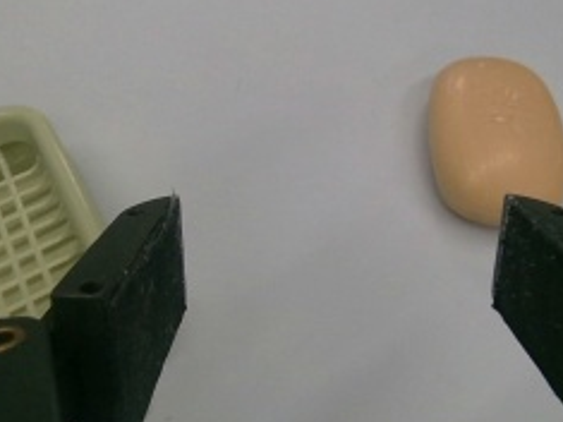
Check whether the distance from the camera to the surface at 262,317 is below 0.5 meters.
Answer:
Yes.
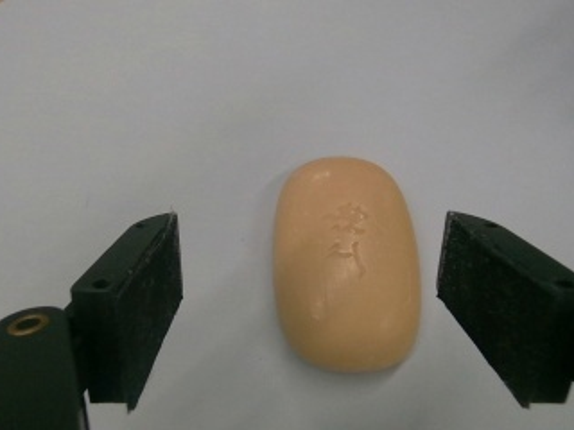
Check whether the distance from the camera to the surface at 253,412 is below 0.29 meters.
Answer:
Yes.
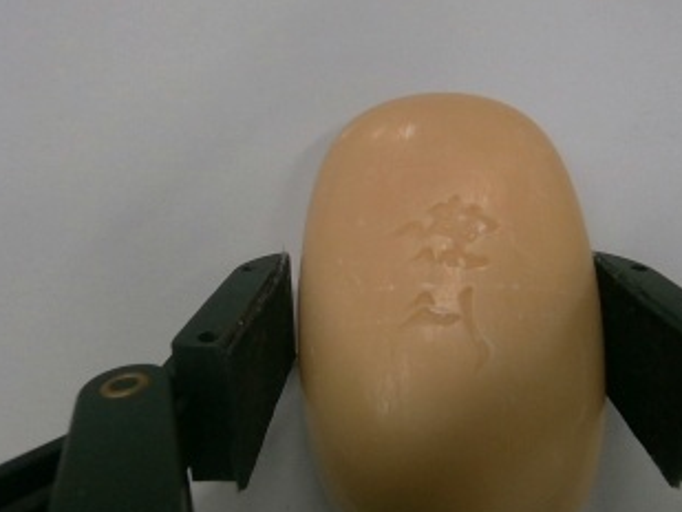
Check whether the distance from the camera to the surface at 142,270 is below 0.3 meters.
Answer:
Yes.
